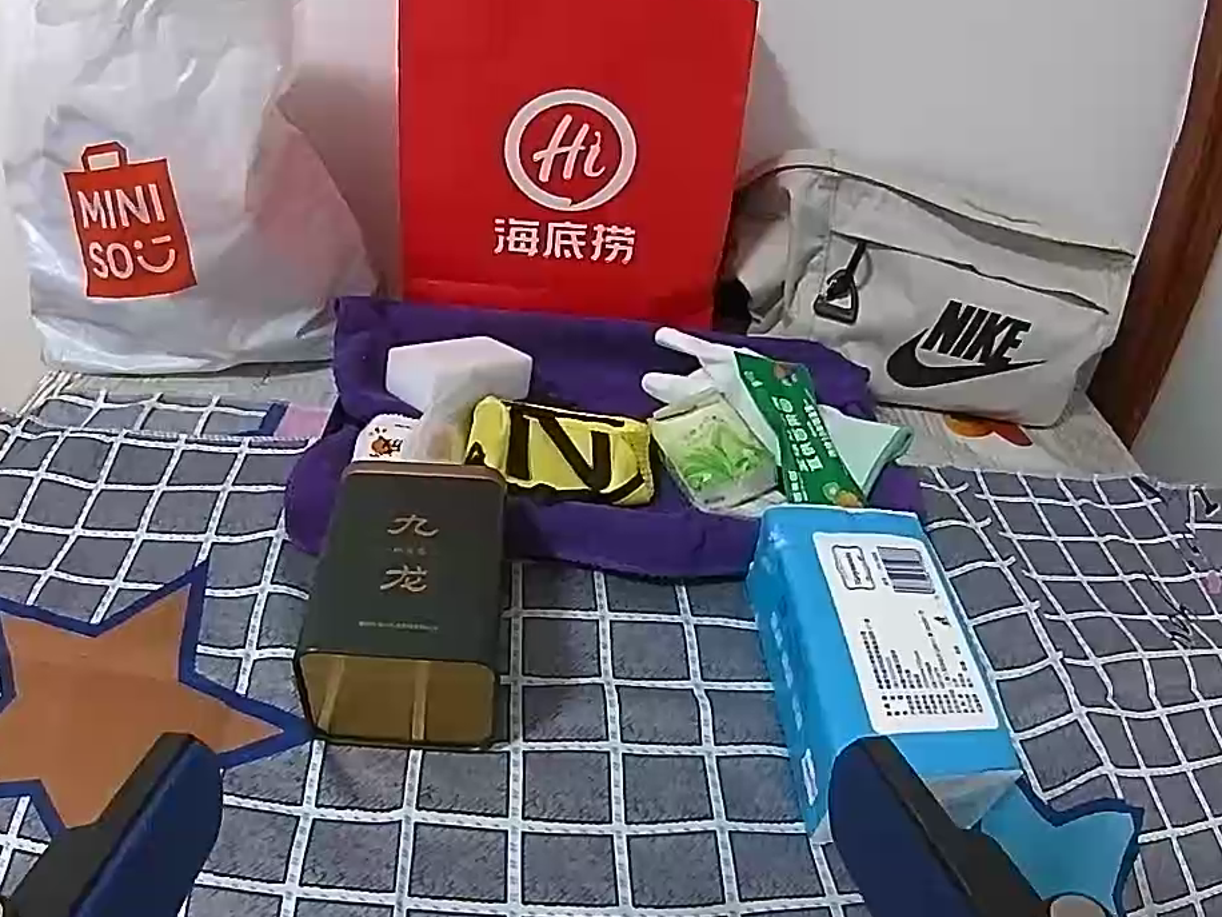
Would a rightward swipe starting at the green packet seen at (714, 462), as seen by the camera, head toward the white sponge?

No.

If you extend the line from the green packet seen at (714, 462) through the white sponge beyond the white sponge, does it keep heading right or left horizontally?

Left.

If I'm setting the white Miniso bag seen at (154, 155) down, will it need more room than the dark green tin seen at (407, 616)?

Yes.

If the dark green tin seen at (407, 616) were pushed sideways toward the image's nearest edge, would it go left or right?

Left.

